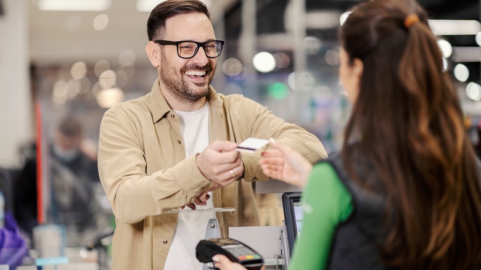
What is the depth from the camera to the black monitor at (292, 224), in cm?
178.5
